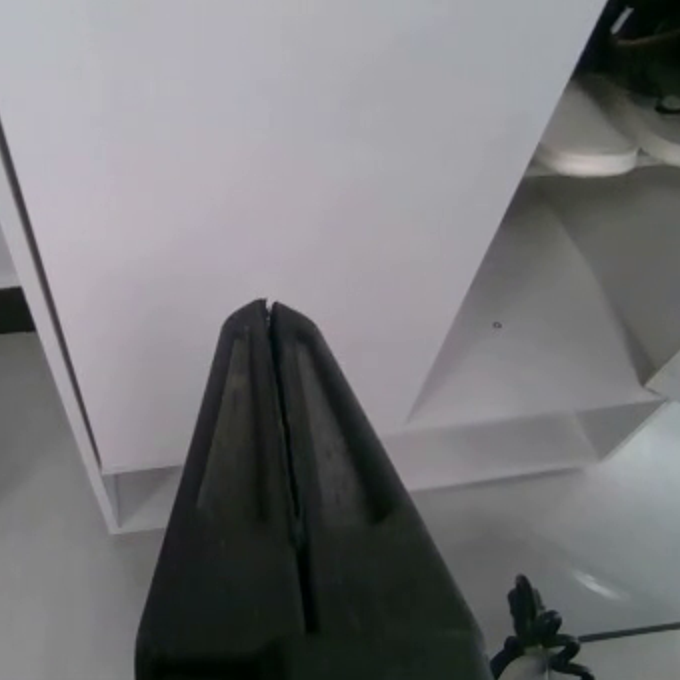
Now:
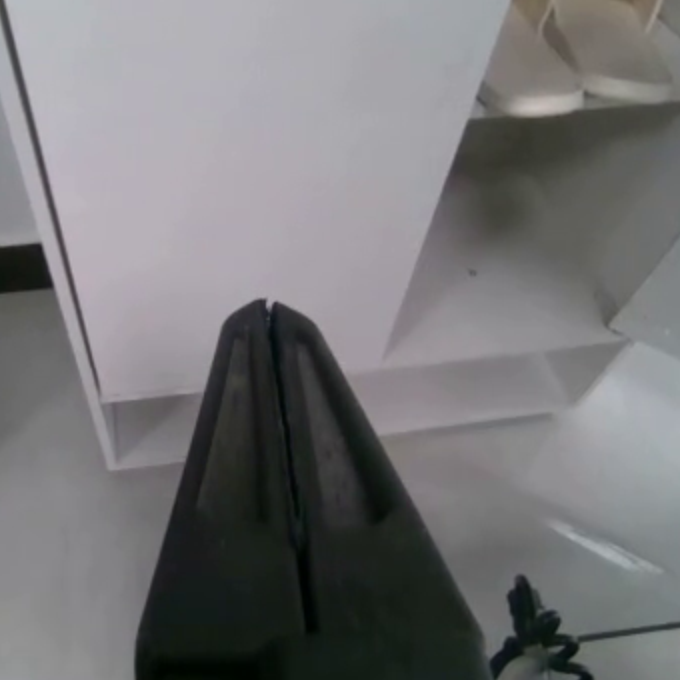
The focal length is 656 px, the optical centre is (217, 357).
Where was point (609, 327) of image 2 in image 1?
[645, 386]
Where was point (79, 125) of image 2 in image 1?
[81, 210]
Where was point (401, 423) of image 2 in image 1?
[423, 479]
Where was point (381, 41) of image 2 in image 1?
[429, 117]
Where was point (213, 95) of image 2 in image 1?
[235, 176]
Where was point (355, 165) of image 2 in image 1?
[390, 243]
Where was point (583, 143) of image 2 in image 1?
[619, 188]
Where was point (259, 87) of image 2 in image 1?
[288, 167]
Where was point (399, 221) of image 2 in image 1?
[435, 296]
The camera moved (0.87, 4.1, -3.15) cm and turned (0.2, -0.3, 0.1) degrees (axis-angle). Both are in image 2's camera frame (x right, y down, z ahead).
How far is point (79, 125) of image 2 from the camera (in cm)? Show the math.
In image 1: (81, 210)
Lens distortion: small
With the camera's turn undone = (81, 210) rotated by (-0.2, 0.3, -0.1) degrees = (84, 213)
Disparity in y = 213 - 125 = 88 px
Pixels from centre = 213 - 357 = -144 px
Depth = (focal length * move down - pixels from centre * move ahead) / disparity = (656 * 4.1 - (-144) * (-3.15)) / 88 = (2689.6 - 453.6) / 88 = 2236 / 88 = 25.4 cm
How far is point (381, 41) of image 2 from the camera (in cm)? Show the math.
In image 1: (429, 117)
Lens distortion: small
With the camera's turn undone = (429, 117) rotated by (-0.2, 0.3, -0.1) degrees = (432, 119)
Disparity in y = 119 - 41 = 78 px
Pixels from centre = 119 - 357 = -238 px
Depth = (focal length * move down - pixels from centre * move ahead) / disparity = (656 * 4.1 - (-238) * (-3.15)) / 78 = (2689.6 - 749.7) / 78 = 1939.9 / 78 = 24.9 cm
